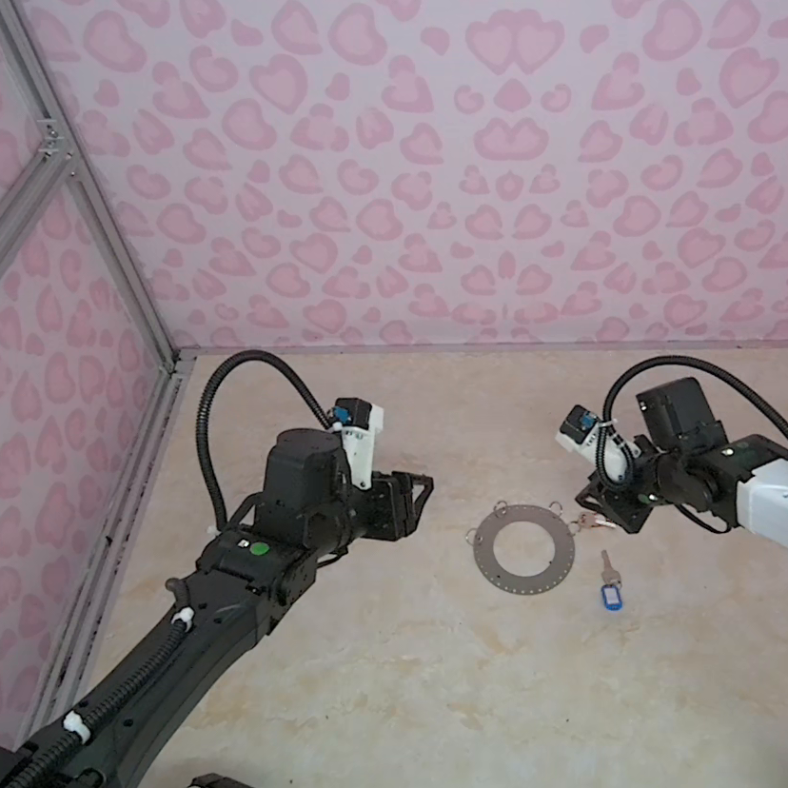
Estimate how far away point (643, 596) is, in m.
0.94
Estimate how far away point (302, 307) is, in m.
1.20
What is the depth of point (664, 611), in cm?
93.0
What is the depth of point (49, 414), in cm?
95.3
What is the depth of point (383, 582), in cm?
96.6
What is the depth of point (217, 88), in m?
0.92
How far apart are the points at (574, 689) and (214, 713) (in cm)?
43.2
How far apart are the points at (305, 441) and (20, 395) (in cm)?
48.8
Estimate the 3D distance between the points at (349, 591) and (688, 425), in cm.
50.7
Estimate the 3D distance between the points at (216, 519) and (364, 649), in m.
0.35
